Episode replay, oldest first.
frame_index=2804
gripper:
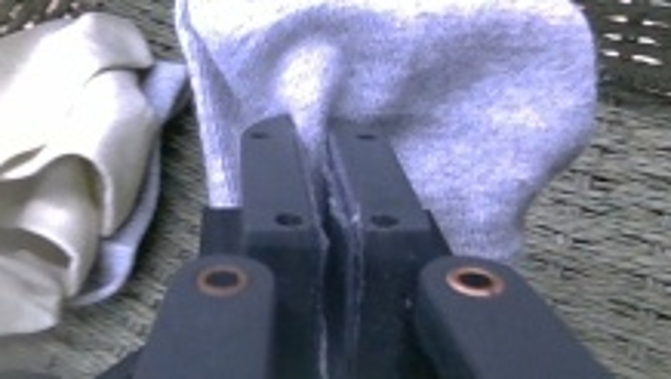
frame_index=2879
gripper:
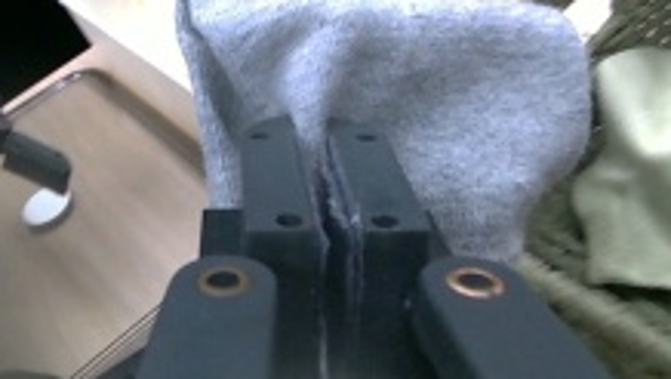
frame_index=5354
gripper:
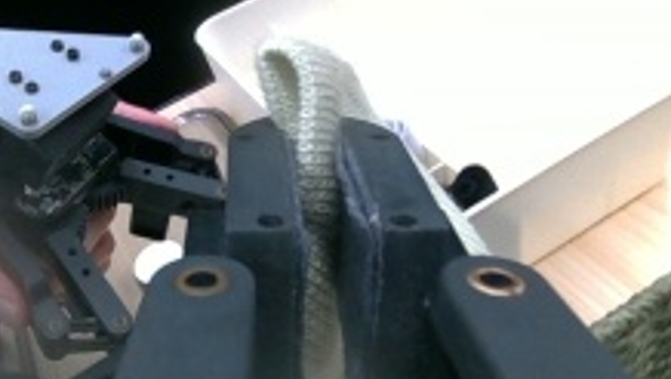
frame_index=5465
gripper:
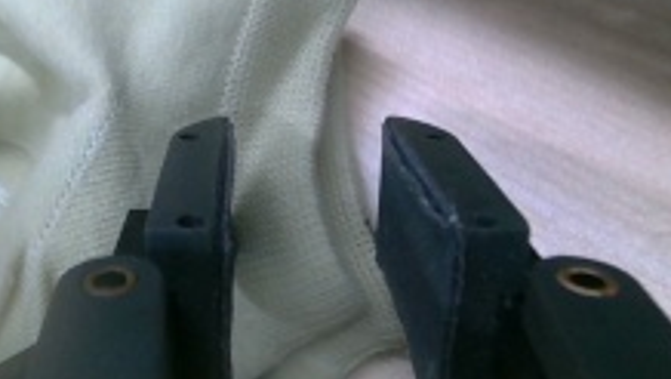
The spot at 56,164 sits 0.114m from the camera.
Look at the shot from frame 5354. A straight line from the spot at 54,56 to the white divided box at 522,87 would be 0.335m long.
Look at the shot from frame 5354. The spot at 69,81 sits 0.232m from the camera.
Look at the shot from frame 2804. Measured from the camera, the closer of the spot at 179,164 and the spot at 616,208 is the spot at 616,208.
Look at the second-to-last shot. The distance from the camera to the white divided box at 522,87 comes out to 0.475m.
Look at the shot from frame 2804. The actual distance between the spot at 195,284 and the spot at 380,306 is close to 0.024m.
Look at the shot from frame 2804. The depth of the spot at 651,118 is 0.235m.
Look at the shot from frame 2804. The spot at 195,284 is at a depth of 0.069m.
